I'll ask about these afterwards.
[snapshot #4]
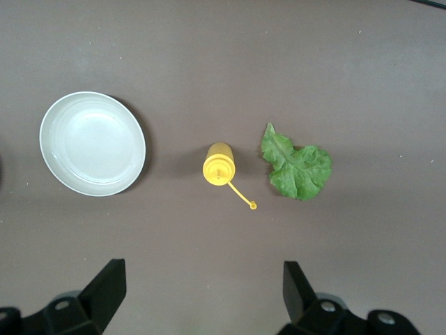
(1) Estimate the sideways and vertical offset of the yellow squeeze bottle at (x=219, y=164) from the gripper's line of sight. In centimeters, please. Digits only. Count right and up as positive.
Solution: [0.5, 4.0]
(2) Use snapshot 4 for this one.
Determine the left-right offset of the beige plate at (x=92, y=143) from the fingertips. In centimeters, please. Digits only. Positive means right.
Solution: -24.2
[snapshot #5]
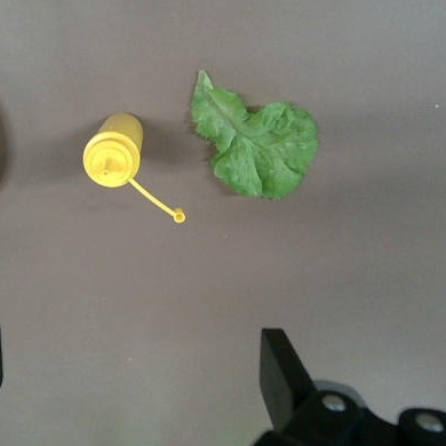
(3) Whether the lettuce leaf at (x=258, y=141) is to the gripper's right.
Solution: yes
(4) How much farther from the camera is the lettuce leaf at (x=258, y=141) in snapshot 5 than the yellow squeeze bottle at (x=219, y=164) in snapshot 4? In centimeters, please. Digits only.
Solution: 11.4
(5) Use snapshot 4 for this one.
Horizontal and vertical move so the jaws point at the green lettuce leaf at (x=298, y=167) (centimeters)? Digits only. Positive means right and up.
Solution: [15.8, 1.9]
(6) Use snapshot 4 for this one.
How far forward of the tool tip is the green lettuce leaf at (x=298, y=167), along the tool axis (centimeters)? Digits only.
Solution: 36.5
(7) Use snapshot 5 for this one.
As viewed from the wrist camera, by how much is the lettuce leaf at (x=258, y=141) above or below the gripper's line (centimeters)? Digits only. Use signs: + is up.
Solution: 6.1
